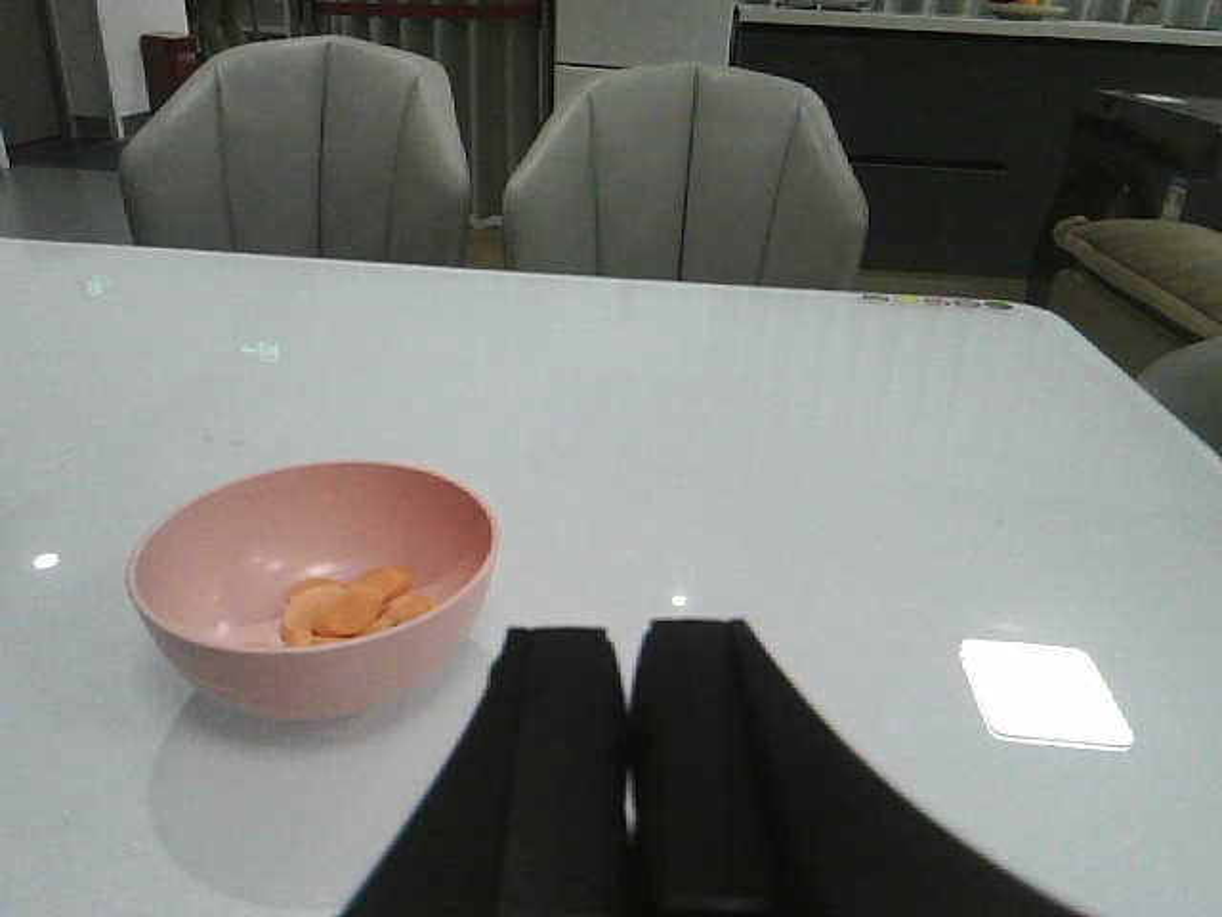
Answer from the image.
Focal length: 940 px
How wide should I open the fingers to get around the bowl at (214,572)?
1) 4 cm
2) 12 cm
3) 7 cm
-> 2)
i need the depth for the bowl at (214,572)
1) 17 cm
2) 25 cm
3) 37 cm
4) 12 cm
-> 3)
